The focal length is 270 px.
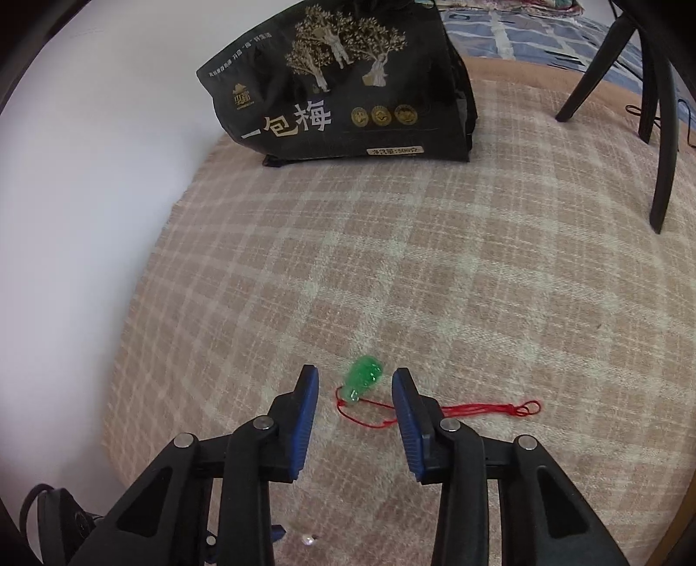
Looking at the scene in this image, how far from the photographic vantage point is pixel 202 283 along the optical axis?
0.241 meters

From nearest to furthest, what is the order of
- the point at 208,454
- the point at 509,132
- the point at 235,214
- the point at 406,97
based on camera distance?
the point at 208,454 < the point at 406,97 < the point at 509,132 < the point at 235,214

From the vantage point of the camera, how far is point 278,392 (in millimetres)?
166

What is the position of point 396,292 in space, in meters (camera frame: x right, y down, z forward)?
(0.027, -0.006, 0.156)

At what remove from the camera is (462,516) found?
0.041m

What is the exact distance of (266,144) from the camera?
9.09 inches

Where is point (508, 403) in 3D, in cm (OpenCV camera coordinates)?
(7.9, 5.0, 11.0)

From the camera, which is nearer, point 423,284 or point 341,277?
point 423,284

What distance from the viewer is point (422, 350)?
0.455 feet

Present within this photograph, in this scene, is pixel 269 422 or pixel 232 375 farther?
pixel 232 375

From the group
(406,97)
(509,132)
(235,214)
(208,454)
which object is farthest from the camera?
(235,214)

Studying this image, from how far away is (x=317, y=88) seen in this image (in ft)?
0.515

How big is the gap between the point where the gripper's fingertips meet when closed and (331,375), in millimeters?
29

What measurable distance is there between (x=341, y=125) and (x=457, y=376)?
0.197 metres

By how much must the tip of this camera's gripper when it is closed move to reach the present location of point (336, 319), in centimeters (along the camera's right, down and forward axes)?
(-0.9, -2.6, 3.7)

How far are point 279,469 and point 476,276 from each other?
0.133 meters

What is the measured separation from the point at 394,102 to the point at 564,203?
13.3 cm

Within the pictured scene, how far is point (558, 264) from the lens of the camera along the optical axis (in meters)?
0.118

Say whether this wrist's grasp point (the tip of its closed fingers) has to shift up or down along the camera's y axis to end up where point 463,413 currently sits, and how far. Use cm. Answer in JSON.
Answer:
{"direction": "down", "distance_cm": 1.9}

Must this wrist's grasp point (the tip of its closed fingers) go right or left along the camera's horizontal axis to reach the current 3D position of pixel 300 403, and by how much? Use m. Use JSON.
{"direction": "left", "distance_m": 0.018}

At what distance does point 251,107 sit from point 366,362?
24.3 cm

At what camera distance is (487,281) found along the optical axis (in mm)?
135

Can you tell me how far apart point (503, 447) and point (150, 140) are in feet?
1.711

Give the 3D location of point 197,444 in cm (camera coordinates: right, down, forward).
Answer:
(-4.7, 4.3, 6.4)

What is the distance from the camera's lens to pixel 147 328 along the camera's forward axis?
27.5cm

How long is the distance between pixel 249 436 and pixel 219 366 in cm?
15.0
